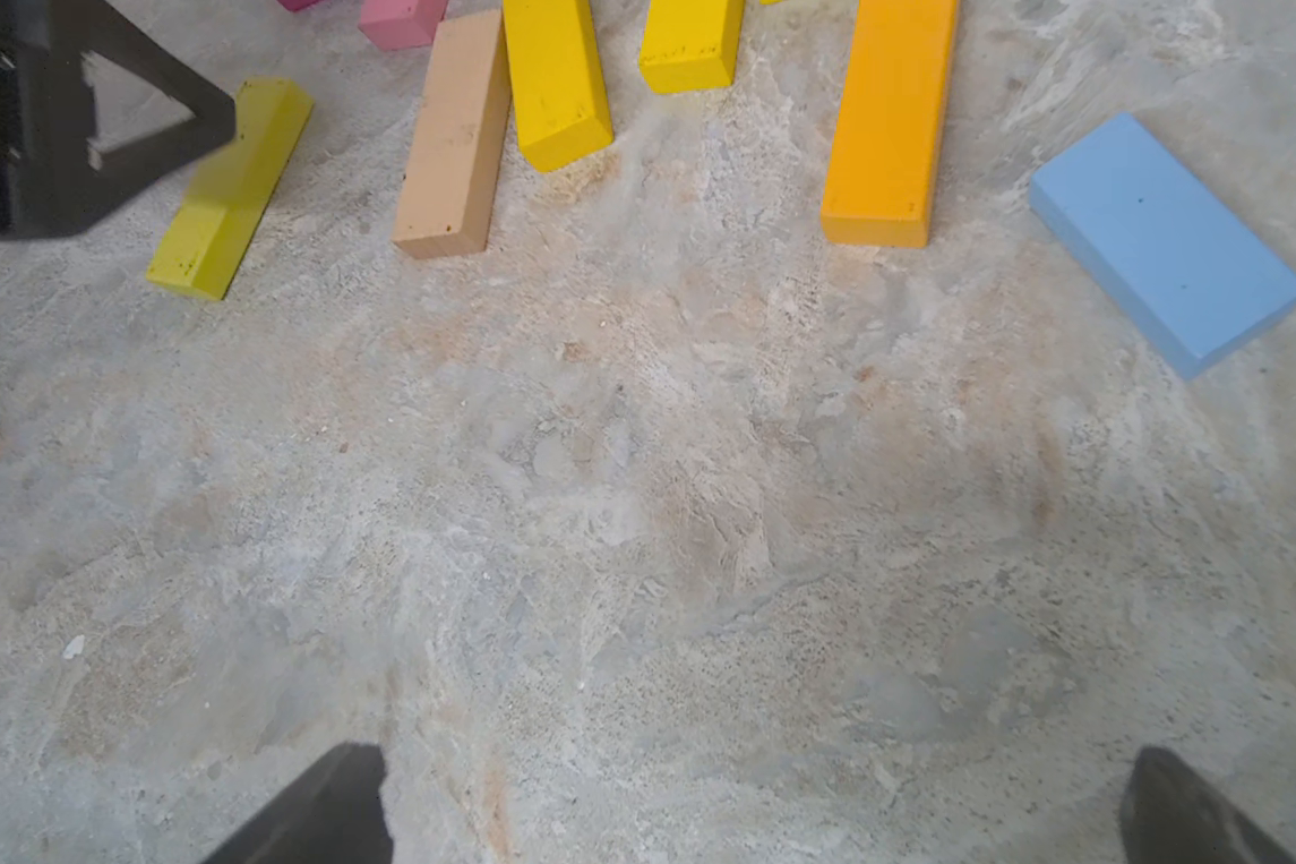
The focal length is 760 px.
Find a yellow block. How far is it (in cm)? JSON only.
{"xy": [230, 187], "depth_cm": 30.5}
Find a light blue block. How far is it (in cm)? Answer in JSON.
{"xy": [1166, 249], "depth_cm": 18.3}
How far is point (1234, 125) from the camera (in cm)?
20.4
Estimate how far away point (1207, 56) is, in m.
0.21
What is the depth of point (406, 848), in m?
0.21
